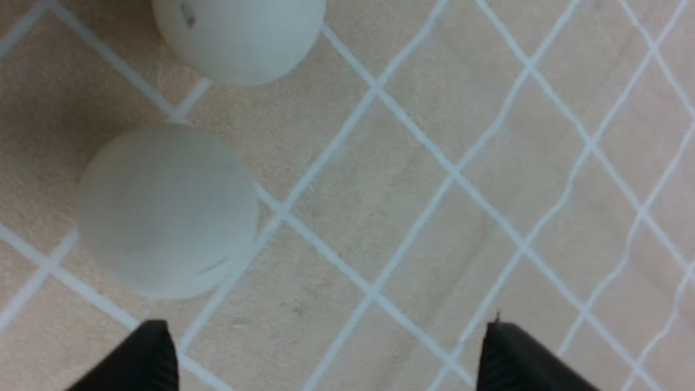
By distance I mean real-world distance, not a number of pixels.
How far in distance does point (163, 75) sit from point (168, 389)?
0.09 m

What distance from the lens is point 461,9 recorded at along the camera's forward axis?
212 mm

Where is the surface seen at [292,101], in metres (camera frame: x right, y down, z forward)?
(-0.015, -0.025, 0.184)

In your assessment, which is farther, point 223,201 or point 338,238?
point 338,238

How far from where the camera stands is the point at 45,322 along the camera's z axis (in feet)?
0.50

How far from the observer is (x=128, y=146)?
13.7 cm

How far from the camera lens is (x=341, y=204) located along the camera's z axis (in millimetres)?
192

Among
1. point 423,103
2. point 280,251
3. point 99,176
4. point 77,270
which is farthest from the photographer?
point 423,103

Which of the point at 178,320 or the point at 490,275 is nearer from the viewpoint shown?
the point at 178,320

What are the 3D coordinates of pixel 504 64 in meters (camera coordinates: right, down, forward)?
(0.050, -0.042, 0.221)

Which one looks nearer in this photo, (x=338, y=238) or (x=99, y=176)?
(x=99, y=176)

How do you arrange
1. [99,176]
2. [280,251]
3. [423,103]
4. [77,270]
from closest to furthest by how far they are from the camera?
[99,176] < [77,270] < [280,251] < [423,103]

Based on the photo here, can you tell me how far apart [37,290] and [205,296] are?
0.129 feet

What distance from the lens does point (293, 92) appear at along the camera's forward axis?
184mm

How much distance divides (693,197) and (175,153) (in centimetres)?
21.1

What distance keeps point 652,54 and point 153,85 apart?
0.603 ft

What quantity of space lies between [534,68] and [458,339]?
0.299 ft

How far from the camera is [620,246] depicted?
0.25 meters

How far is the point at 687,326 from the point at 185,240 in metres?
0.21

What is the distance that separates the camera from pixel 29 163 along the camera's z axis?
0.15 metres

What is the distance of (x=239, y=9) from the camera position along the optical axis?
0.459 ft

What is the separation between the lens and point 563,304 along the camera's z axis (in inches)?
9.24

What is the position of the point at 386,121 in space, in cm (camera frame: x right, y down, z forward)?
(1.1, -2.1, 19.9)
